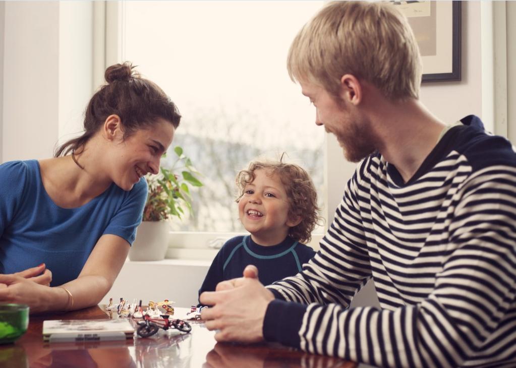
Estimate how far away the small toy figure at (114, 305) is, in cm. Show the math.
Edge pixels: (106, 305), (123, 305)
Real span ~ 4.3 cm
Apparent span = 123 - 106 = 17 px
Focal length ~ 580 px
Distance from the camera = focal length * real span / apparent span = 580 * 4.3 / 17 = 146.7 cm
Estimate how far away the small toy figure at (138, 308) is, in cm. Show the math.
Edge pixels: (140, 299), (140, 318)
Real span ~ 4.3 cm
Apparent span = 318 - 299 = 19 px
Distance from the camera = focal length * real span / apparent span = 580 * 4.3 / 19 = 131.3 cm
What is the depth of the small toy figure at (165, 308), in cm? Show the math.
Edge pixels: (157, 307), (173, 307)
Real span ~ 3.9 cm
Apparent span = 173 - 157 = 16 px
Distance from the camera = focal length * real span / apparent span = 580 * 3.9 / 16 = 141.4 cm
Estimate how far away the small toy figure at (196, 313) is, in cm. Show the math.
Edge pixels: (185, 319), (207, 306)
Real span ~ 6.0 cm
Apparent span = sqrt((207 - 185)**2 + (319 - 306)**2) = 26 px
Distance from the camera = focal length * real span / apparent span = 580 * 6.0 / 26 = 133.8 cm
